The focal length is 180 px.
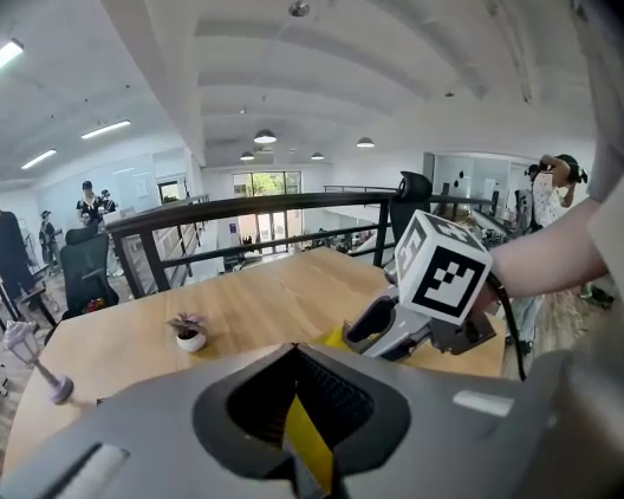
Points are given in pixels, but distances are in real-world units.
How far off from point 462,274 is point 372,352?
12.2 centimetres

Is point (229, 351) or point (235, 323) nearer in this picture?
point (229, 351)

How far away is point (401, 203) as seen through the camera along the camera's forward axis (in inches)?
38.81

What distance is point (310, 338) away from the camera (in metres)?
0.37

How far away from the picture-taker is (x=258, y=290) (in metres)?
0.55

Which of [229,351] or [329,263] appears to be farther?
[329,263]

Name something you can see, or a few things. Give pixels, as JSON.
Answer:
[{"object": "box", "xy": [307, 435]}]

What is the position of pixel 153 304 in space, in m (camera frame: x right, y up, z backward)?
(-0.520, -0.176, -0.440)

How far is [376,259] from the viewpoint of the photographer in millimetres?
1375

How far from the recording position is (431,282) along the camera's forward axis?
0.425 feet

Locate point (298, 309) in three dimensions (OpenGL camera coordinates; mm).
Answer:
(-36, -161, -463)

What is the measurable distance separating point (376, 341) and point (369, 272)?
50.2 cm

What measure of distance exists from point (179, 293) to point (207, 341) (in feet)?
0.93

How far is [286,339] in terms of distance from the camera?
1.182 ft

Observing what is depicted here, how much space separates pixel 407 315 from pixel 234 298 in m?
0.48

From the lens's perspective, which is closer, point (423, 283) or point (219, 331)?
point (423, 283)

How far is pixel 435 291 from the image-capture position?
0.427 ft

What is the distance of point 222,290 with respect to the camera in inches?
21.29
